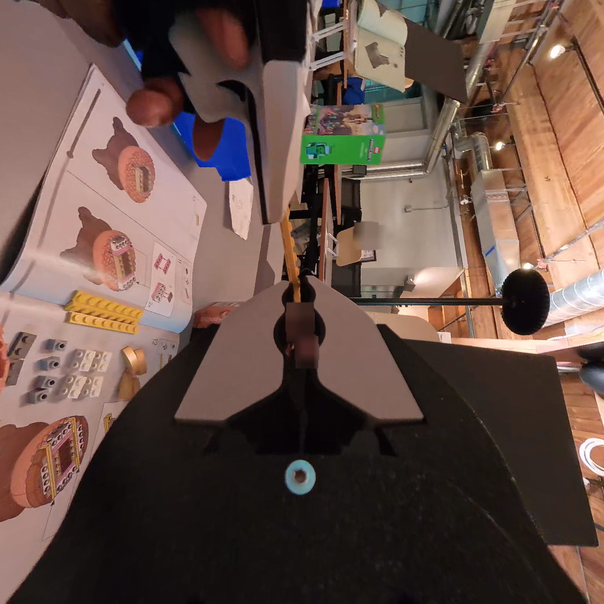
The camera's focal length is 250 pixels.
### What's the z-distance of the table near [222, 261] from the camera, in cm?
About 42.8 centimeters.

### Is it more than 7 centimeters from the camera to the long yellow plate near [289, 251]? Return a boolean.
True

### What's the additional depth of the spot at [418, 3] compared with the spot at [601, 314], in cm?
About 232.5 centimeters.

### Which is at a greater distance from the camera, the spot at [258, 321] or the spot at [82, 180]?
The spot at [82, 180].

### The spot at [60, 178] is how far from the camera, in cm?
About 18.7 centimeters.

